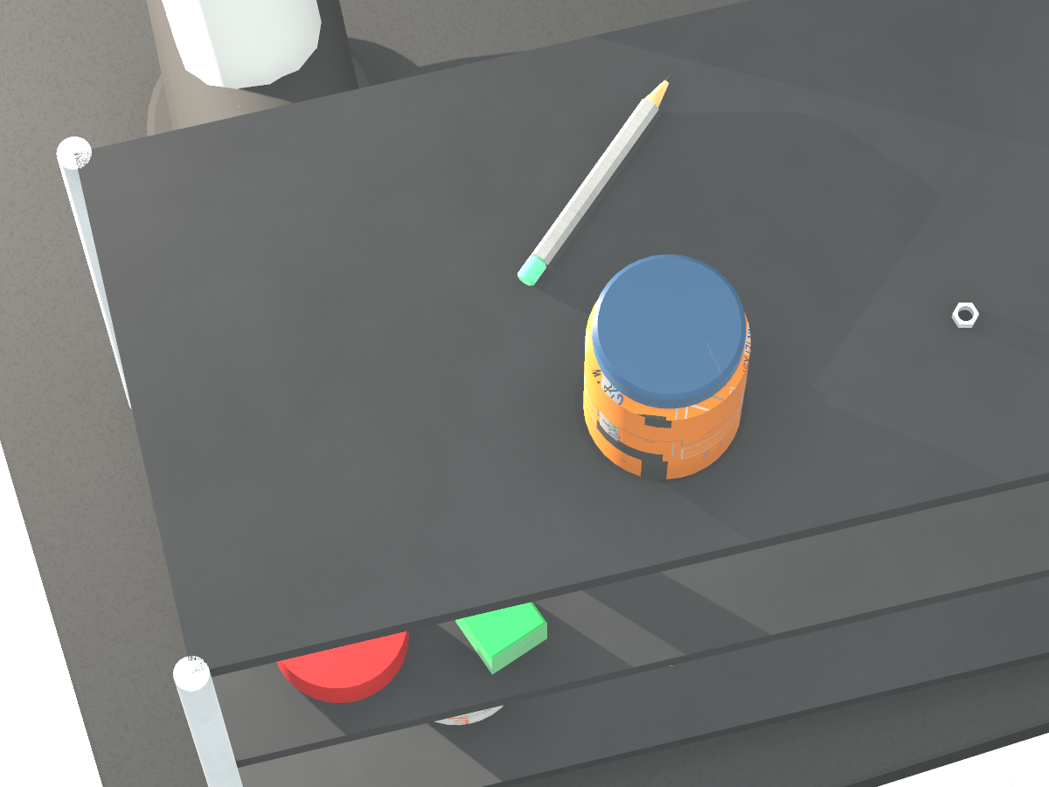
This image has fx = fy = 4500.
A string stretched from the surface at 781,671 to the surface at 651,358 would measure 0.4 m.
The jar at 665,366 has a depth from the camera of 1.8 m.
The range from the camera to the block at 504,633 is 2.0 m.
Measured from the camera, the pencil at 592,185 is 1.9 m away.
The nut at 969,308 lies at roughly 1.9 m from the camera.
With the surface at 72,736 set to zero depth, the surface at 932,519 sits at -0.8 m.
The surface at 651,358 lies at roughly 1.8 m from the camera.
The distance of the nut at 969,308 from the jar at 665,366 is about 0.2 m.
